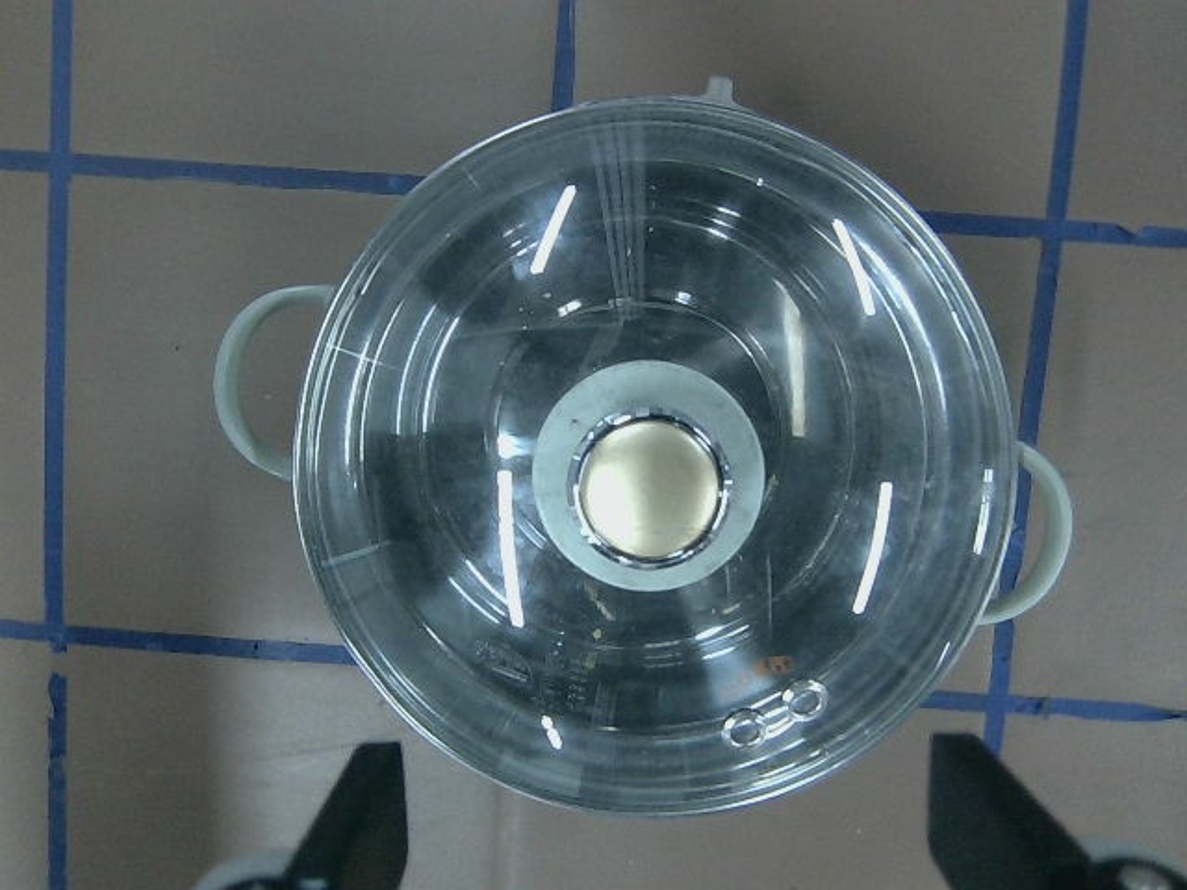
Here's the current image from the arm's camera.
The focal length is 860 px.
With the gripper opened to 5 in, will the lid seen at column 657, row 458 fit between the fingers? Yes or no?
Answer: no
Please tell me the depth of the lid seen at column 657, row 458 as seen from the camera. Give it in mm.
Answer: ~232 mm
